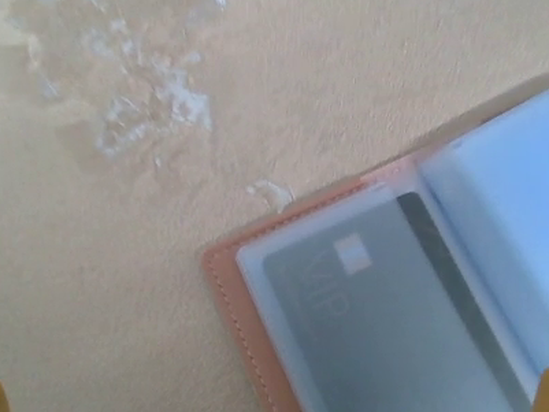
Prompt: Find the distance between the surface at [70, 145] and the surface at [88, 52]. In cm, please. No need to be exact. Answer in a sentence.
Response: The surface at [88, 52] lies at a distance from the surface at [70, 145] of about 4 centimeters.

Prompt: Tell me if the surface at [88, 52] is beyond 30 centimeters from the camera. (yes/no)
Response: no

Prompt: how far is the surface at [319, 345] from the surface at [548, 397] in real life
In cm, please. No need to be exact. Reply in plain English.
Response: Straight-line distance, the surface at [548, 397] to the surface at [319, 345]: 8 centimeters.

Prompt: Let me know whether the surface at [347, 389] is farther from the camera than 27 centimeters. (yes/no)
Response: no

